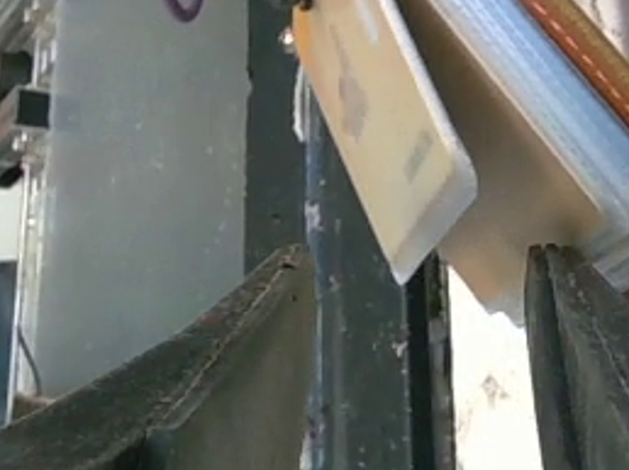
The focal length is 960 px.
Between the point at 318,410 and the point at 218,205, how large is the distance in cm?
13.8

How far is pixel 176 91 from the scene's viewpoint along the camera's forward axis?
54.8 cm

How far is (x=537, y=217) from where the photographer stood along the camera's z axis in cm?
14.7

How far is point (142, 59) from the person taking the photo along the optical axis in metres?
0.609

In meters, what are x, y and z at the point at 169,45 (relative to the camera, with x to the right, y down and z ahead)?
(-0.083, -0.111, 0.568)

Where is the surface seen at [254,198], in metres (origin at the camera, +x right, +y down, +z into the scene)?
(-0.026, -0.017, 0.441)

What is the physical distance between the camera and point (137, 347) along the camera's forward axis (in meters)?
0.565

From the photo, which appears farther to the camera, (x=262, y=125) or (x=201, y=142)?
(x=201, y=142)

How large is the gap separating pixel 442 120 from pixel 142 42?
0.512 meters

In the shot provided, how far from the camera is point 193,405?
9.1 cm

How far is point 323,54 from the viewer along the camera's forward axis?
173mm

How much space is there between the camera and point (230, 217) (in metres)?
0.463

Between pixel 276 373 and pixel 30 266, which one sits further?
pixel 30 266

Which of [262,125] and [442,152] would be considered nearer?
[442,152]

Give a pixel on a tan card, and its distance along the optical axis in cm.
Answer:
[381, 125], 15.0 cm

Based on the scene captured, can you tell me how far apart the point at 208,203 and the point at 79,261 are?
229 mm

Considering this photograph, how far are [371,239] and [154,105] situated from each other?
264 millimetres

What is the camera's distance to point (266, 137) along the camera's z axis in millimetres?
433
